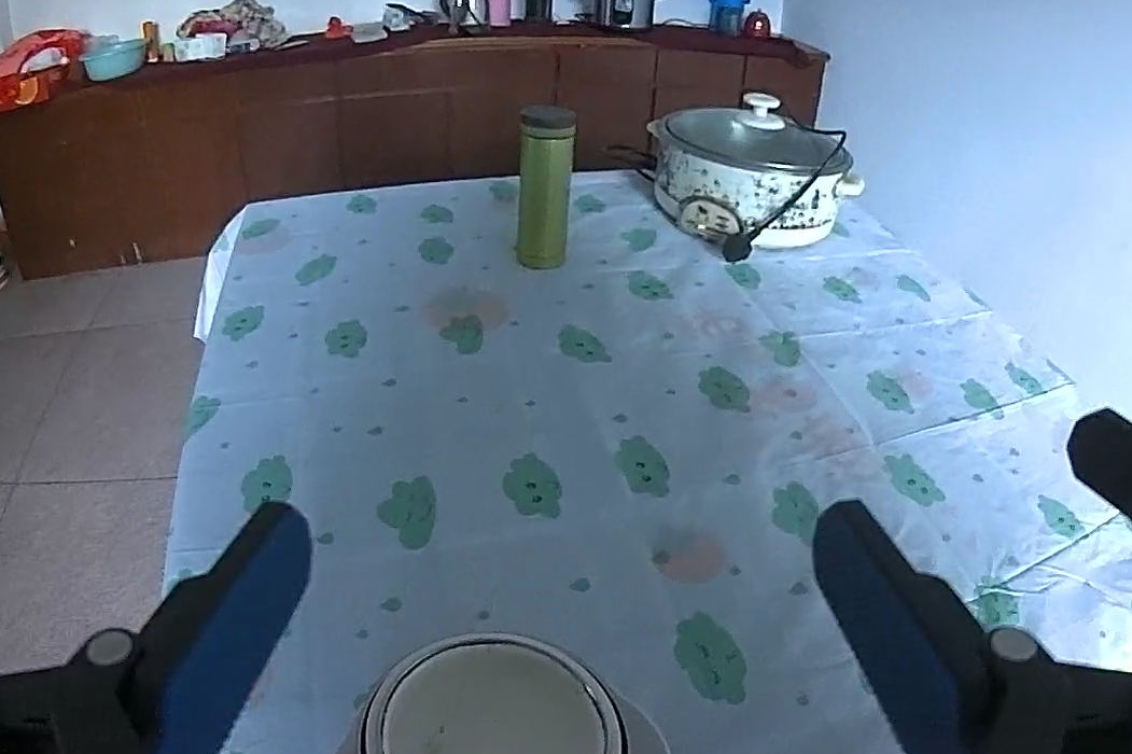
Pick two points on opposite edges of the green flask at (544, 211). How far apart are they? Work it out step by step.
True size ~ 19.4 cm
Edges: (542, 270), (549, 106)
Size in the image = sqrt((549 - 542)**2 + (270 - 106)**2) = 164 px
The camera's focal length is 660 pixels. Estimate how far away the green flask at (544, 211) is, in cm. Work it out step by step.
Distance = focal length * true size / size in the image = 660 * 19.4 / 164 = 78.1 cm
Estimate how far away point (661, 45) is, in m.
2.41
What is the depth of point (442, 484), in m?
0.50
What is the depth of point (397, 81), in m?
2.26
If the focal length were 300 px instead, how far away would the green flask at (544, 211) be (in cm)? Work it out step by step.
Distance = focal length * true size / size in the image = 300 * 19.4 / 164 = 35.5 cm
